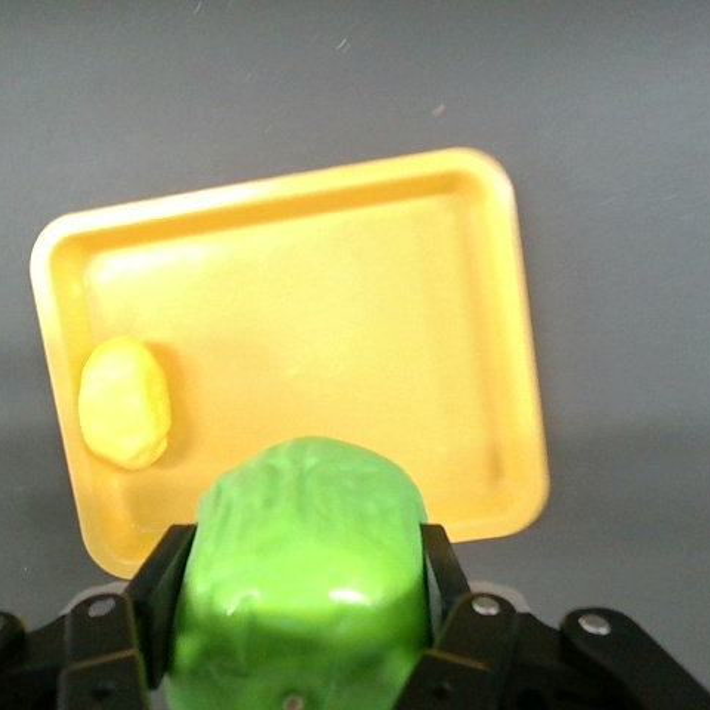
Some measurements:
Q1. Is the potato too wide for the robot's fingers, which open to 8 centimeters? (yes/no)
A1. no

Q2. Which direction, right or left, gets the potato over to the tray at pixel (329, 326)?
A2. right

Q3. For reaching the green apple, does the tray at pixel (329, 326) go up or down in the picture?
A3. down

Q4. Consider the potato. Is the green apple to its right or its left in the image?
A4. right

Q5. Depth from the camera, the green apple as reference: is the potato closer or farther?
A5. farther

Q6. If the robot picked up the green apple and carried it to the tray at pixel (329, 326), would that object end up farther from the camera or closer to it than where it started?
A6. farther

